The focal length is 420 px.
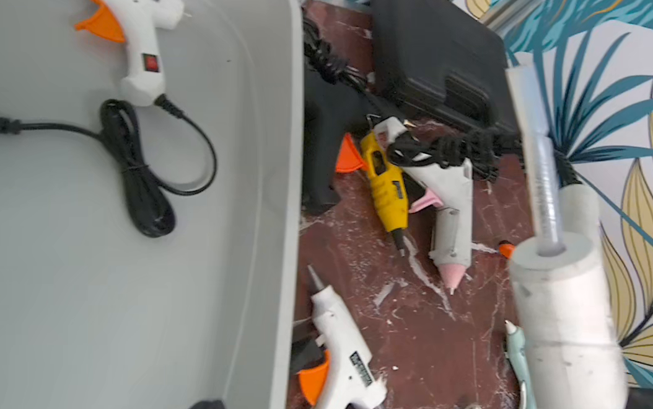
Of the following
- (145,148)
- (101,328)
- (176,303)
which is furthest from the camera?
(145,148)

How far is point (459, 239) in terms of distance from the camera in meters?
0.454

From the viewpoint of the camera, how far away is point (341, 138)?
436 millimetres

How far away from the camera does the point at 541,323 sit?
0.157 metres

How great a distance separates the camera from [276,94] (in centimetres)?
35.8

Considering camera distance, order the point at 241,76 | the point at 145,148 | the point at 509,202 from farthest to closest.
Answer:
the point at 509,202 → the point at 241,76 → the point at 145,148

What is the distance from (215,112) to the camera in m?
0.394

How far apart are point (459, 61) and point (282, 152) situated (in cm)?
32.7

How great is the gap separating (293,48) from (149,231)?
0.167 metres

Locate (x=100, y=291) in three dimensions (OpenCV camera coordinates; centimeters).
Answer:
(-13.9, 5.1, 31.3)

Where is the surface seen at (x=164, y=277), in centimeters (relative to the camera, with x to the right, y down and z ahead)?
(-10.8, 4.7, 33.2)

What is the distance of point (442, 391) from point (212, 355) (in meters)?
0.238

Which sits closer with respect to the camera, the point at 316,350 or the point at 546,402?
the point at 546,402

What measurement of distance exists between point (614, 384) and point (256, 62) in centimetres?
36.4

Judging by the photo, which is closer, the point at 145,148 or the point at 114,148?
the point at 114,148

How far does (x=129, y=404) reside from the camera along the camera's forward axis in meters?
0.300

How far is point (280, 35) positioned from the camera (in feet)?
1.220

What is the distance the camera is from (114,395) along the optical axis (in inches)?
11.71

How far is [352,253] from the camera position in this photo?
0.430 m

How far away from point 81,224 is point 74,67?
0.371 ft

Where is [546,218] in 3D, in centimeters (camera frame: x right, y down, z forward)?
(9.1, 0.6, 15.7)

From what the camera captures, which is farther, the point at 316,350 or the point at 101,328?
the point at 316,350

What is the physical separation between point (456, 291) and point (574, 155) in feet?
1.109
